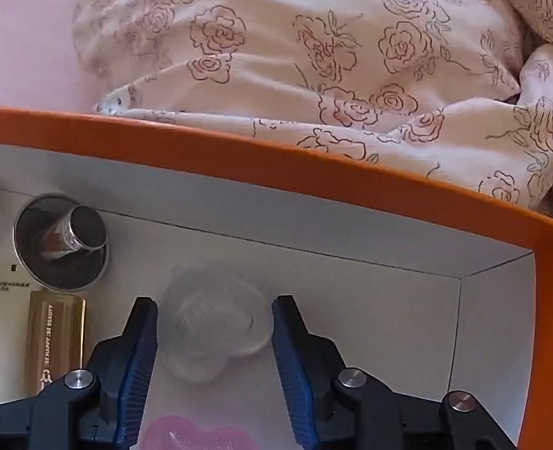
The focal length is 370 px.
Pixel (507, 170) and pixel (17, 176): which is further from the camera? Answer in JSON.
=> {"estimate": "pixel (507, 170)"}
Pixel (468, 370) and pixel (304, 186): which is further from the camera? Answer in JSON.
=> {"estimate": "pixel (468, 370)"}
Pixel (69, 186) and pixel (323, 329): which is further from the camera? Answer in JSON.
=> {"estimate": "pixel (323, 329)"}
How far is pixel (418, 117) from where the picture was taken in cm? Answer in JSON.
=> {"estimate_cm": 19.3}
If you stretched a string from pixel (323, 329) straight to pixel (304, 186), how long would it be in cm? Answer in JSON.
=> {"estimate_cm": 6.4}
